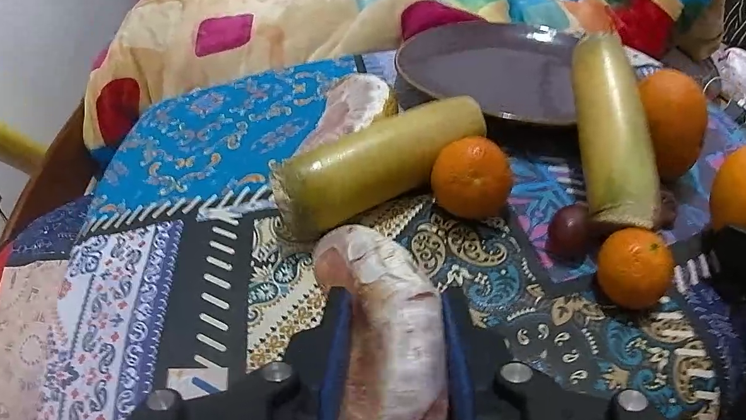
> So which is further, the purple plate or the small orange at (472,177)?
The purple plate is further away.
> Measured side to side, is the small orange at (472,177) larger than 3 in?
nope
